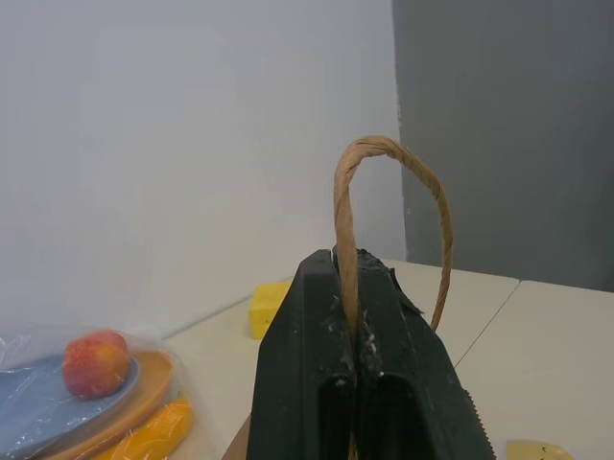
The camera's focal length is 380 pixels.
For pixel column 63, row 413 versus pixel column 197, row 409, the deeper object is pixel column 197, row 409.
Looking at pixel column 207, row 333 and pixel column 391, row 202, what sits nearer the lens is pixel column 207, row 333.
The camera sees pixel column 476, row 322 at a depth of 53 cm.
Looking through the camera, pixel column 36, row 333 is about 48 cm away.
